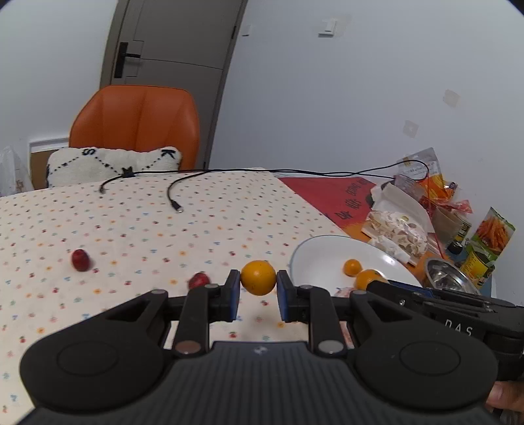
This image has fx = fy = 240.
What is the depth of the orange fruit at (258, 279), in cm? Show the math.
Physical size ≈ 2.3 cm
Edge pixels: (258, 260), (258, 295)
Size in pixels = 295 − 260 = 35 px
Depth = focal length × physical size ÷ size in pixels = 240 × 2.3 ÷ 35 = 15.8 cm
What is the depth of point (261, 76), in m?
1.28
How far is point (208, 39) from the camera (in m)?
1.32
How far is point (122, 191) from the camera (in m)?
0.38
